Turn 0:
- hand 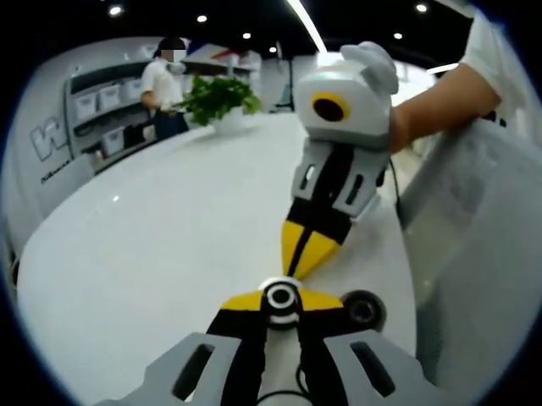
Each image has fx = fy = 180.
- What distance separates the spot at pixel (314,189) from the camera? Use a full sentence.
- In camera coordinates, the spot at pixel (314,189) has a depth of 5.9 in.
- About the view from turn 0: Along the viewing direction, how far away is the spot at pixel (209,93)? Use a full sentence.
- The range from the camera to the spot at pixel (209,93) is 22.9 in.
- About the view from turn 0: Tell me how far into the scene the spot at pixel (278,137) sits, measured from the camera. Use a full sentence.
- Along the camera's viewing axis, the spot at pixel (278,137) is 25.3 in out.
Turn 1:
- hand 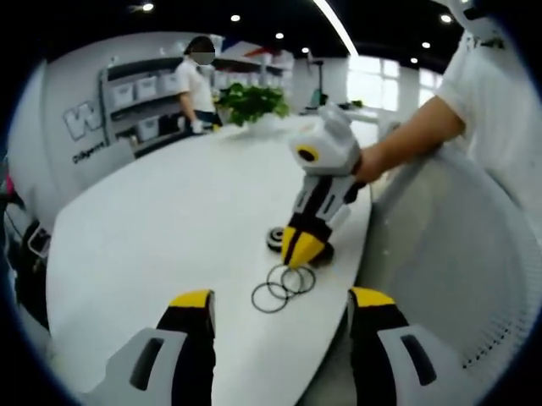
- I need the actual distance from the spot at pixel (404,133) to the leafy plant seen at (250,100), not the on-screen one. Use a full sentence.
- The real-world distance between the spot at pixel (404,133) and the leafy plant seen at (250,100) is approximately 29.2 in.
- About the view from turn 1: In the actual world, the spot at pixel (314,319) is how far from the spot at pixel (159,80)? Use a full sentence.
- The spot at pixel (314,319) and the spot at pixel (159,80) sit about 98.6 in from each other.
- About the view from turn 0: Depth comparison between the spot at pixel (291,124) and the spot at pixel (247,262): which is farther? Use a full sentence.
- Between the spot at pixel (291,124) and the spot at pixel (247,262), the one lying at greater depth is the spot at pixel (291,124).
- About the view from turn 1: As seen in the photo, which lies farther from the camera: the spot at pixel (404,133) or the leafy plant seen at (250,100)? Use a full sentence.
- Between the spot at pixel (404,133) and the leafy plant seen at (250,100), the one lying at greater depth is the leafy plant seen at (250,100).
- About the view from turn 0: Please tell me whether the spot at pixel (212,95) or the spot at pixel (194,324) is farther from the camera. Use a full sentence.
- Out of the spot at pixel (212,95) and the spot at pixel (194,324), the one further from the camera is the spot at pixel (212,95).
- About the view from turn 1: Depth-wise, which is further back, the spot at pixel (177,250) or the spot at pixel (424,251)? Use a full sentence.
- Checking the spot at pixel (177,250) against the spot at pixel (424,251), the farther from the camera turns out to be the spot at pixel (177,250).
